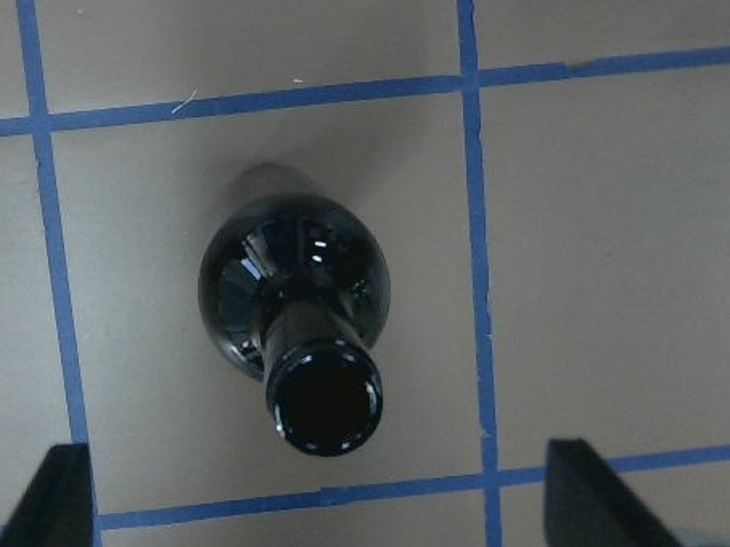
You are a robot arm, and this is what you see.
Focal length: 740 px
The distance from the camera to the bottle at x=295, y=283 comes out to 244 mm.
